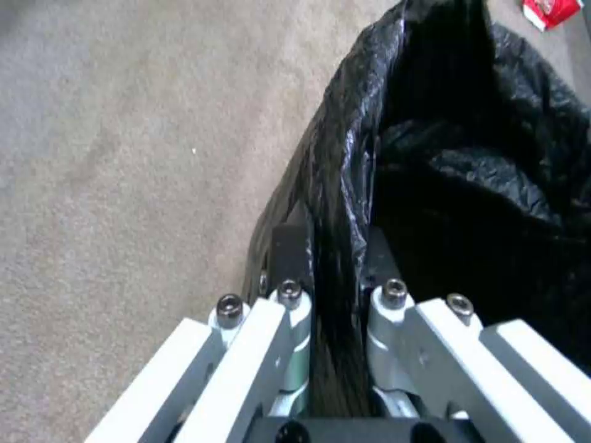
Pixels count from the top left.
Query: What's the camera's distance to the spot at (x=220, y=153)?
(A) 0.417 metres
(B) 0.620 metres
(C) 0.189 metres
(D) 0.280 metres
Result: A
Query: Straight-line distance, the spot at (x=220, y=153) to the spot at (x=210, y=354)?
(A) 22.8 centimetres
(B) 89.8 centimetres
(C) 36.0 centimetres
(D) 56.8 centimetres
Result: C
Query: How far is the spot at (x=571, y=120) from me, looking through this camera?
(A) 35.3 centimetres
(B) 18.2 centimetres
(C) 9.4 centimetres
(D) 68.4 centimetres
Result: B
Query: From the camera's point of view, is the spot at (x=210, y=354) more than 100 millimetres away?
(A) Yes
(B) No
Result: B
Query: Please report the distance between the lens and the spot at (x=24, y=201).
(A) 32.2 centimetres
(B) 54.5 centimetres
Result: A
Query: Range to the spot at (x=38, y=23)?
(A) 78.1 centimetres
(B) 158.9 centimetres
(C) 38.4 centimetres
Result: C
